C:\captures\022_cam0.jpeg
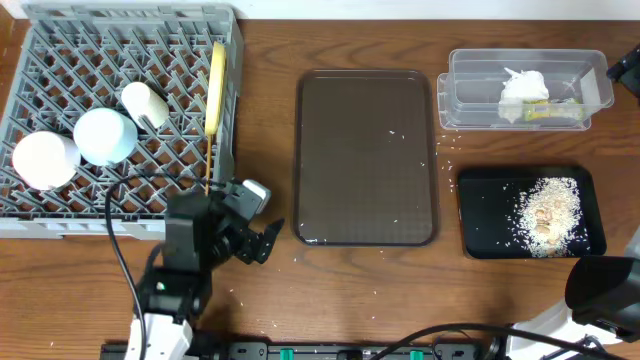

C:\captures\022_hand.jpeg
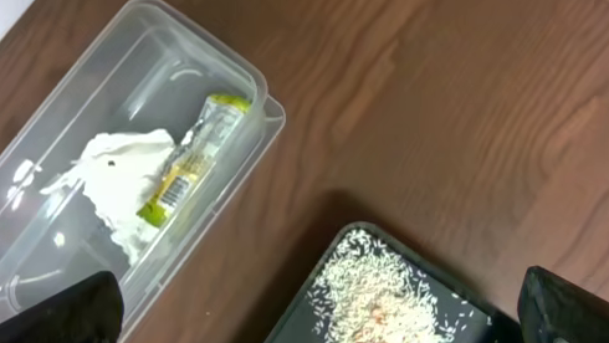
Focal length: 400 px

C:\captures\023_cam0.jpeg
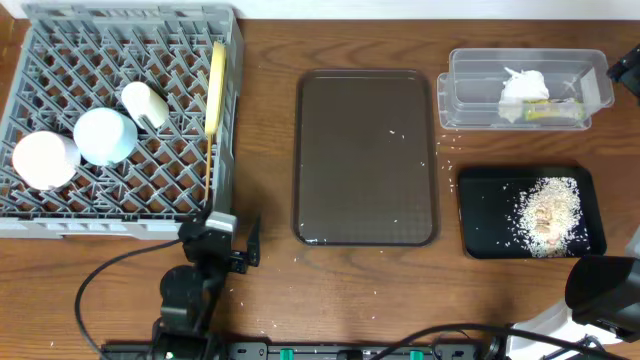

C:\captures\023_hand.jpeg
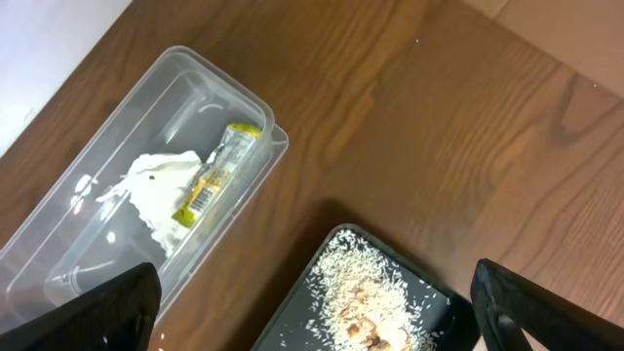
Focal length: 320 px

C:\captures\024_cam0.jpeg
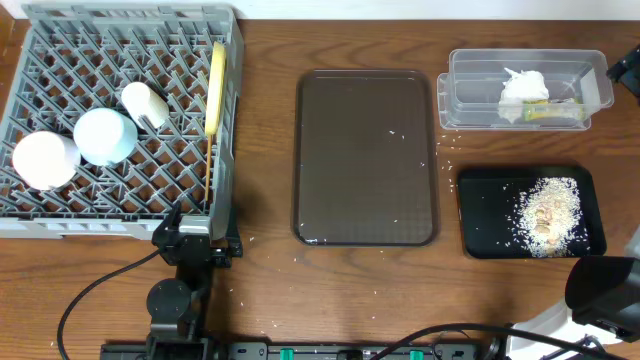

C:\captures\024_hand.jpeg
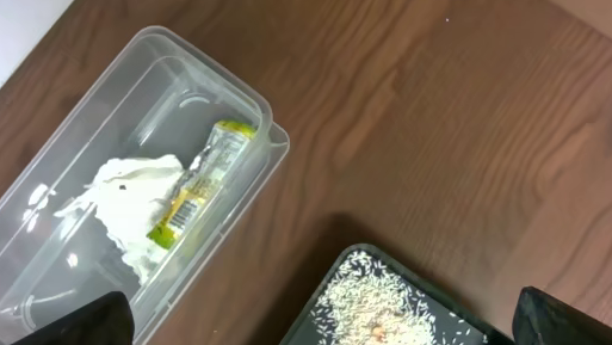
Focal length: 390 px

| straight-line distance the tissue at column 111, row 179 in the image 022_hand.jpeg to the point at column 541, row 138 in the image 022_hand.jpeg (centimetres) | 40.4 |
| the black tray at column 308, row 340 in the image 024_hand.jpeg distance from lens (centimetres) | 36.4 |
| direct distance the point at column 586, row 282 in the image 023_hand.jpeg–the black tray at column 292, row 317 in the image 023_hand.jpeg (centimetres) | 34.6 |
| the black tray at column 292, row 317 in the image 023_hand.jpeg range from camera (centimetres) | 36.7 |
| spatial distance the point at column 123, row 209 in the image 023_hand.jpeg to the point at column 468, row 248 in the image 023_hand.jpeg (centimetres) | 41.9 |
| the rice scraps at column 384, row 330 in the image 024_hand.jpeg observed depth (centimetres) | 36.1 |
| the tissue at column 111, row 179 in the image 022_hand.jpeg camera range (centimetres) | 36.2 |
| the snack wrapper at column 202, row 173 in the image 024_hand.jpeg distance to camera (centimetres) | 36.5 |
